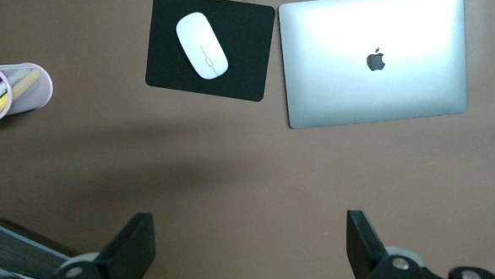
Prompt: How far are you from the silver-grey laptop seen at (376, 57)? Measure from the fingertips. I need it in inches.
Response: 17.3in

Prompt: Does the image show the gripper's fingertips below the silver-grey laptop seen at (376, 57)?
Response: yes

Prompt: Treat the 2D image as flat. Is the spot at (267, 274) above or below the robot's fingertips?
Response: below

